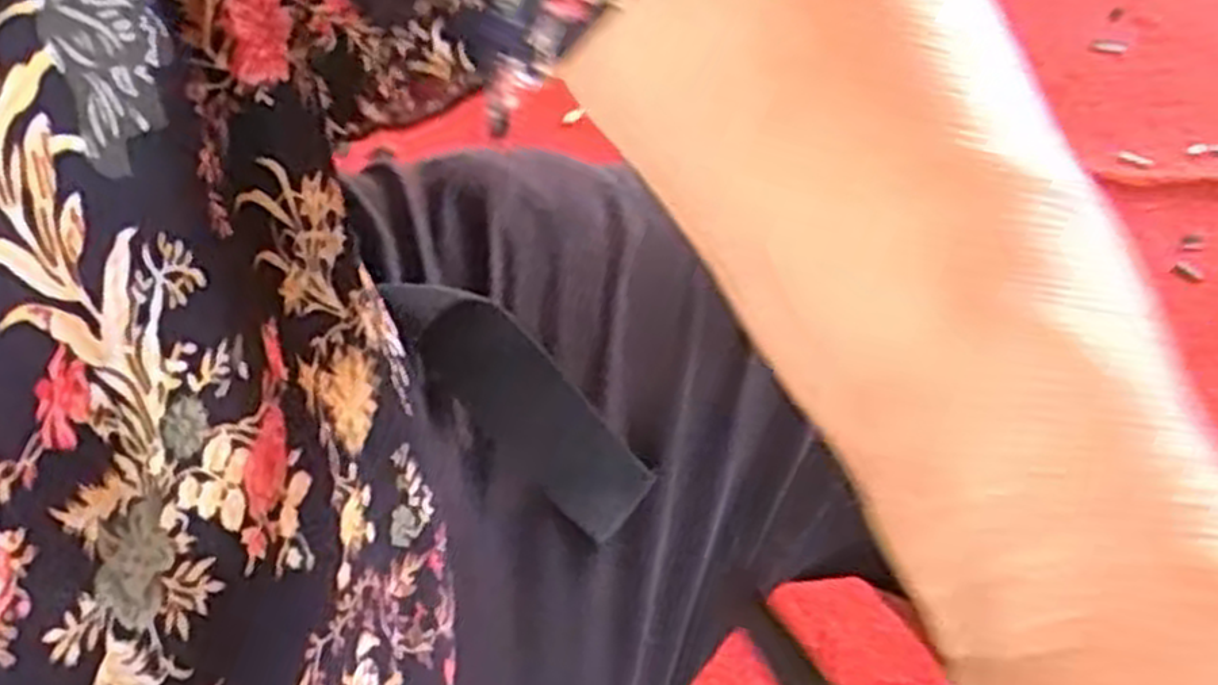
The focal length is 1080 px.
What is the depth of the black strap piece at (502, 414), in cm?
35.1
